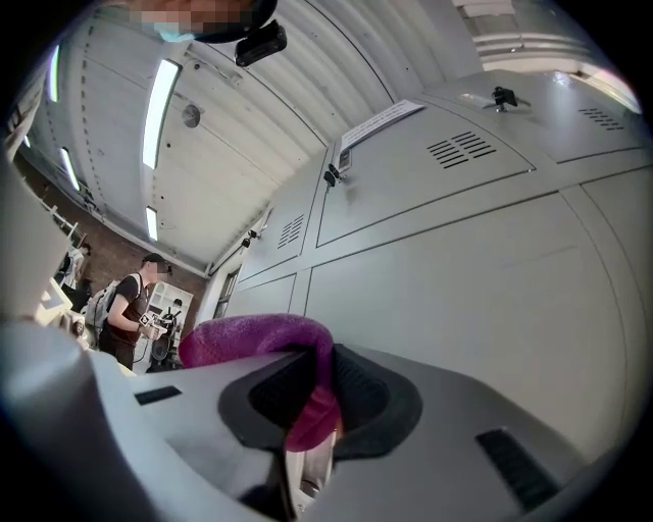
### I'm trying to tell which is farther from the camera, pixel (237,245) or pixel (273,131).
pixel (237,245)

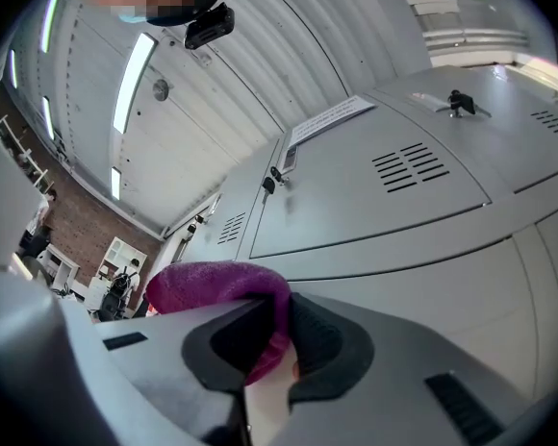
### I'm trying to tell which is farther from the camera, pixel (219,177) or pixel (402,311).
pixel (219,177)

